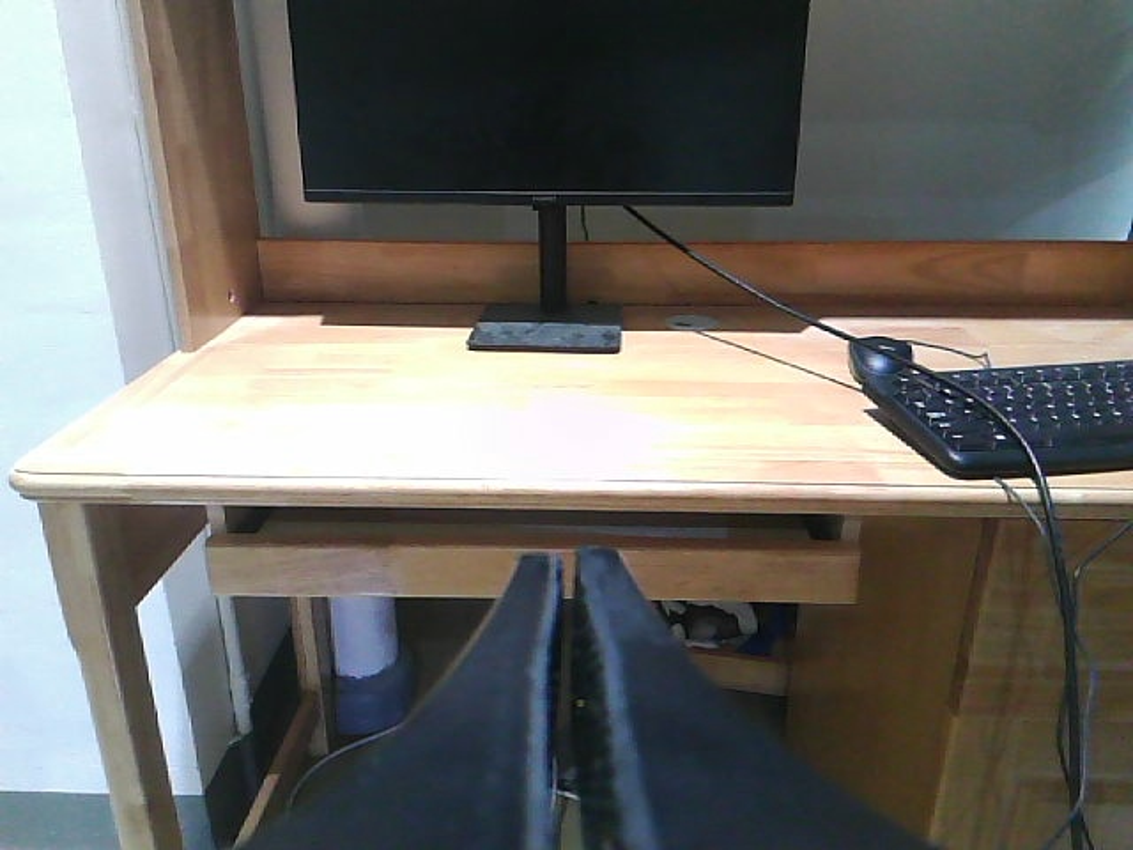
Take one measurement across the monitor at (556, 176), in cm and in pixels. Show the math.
Real size ≈ 53.7 cm
Edge pixels: (301, 176), (795, 176)
Apparent size = 795 − 301 = 494 px
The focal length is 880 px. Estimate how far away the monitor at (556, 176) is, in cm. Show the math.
Distance = focal length × real size ÷ apparent size = 880 × 53.7 ÷ 494 = 95.7 cm
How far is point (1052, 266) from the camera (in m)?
1.130
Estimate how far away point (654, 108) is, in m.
0.933
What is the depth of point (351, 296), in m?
1.153
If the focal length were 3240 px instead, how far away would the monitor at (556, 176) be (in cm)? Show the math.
Distance = focal length × real size ÷ apparent size = 3240 × 53.7 ÷ 494 = 352.2 cm
